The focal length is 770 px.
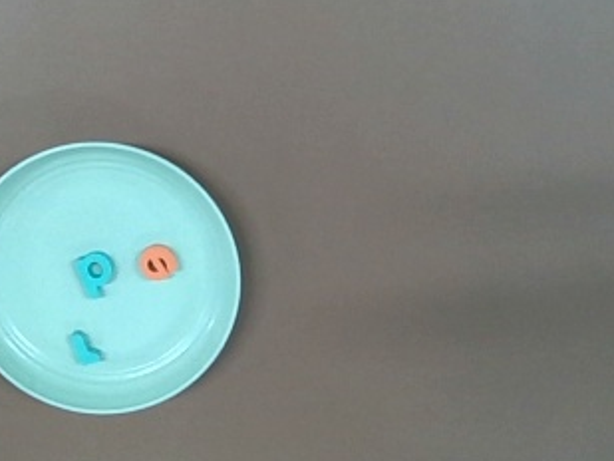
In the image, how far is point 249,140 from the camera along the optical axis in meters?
0.538

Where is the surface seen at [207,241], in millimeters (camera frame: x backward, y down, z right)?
(-543, 8, -71)

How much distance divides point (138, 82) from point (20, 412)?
0.267 m

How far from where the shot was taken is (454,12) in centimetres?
53.3

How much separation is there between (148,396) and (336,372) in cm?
14.2

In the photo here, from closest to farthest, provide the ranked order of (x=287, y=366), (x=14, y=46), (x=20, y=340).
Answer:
(x=14, y=46) < (x=20, y=340) < (x=287, y=366)

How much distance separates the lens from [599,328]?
1.972 ft

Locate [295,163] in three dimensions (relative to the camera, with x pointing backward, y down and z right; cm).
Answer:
(-54.5, -4.7, -1.0)

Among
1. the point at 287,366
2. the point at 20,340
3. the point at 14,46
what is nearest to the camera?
the point at 14,46

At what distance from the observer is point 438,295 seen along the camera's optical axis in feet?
1.906

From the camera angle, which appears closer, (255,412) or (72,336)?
(72,336)

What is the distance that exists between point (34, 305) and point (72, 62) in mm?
177

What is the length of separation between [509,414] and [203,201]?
28.6 cm

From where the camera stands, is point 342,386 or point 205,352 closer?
point 205,352

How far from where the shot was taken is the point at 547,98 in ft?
1.822

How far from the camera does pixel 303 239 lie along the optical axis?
1.835 feet

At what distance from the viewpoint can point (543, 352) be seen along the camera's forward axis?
1.971 ft

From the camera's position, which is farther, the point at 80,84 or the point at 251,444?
the point at 251,444

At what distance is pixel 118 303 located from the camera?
55.1 cm

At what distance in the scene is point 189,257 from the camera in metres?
0.547

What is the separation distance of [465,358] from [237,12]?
0.303 meters

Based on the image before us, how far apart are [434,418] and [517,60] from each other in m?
0.269

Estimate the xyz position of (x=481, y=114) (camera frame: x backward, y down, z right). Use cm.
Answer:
(-55.3, -8.1, 11.9)
